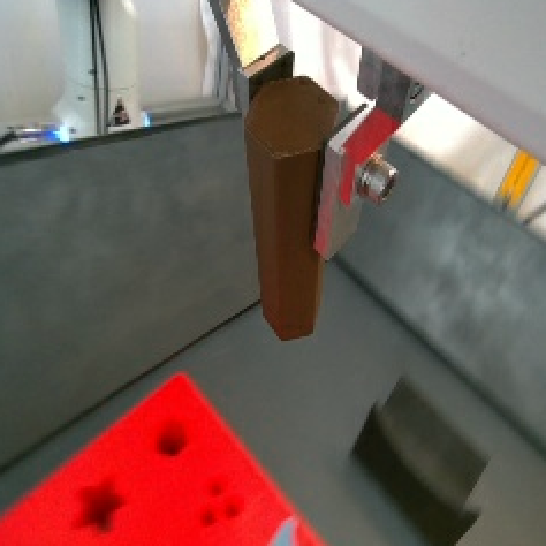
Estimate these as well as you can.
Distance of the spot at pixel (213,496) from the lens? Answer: Seen from the camera, the spot at pixel (213,496) lies at a depth of 32 centimeters.
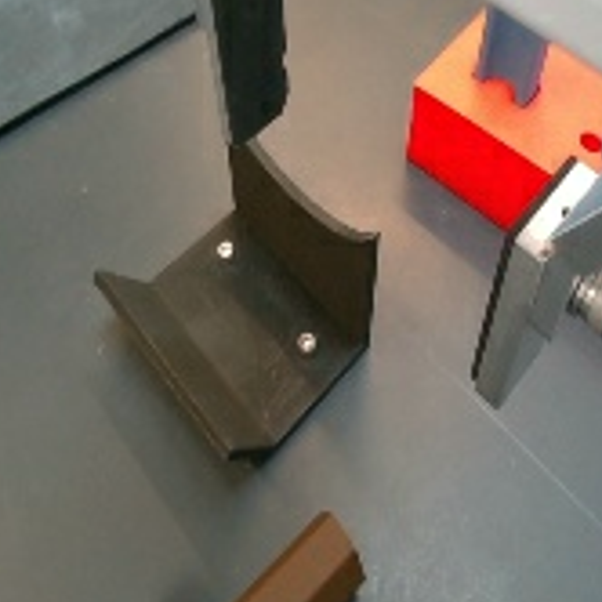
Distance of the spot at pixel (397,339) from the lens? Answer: Seen from the camera, the spot at pixel (397,339) lies at a depth of 34 centimeters.
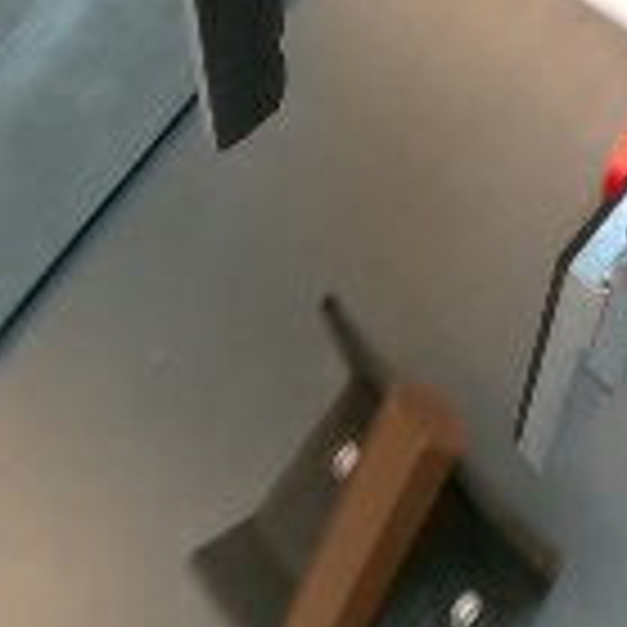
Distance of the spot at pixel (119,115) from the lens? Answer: Seen from the camera, the spot at pixel (119,115) lies at a depth of 41 centimeters.
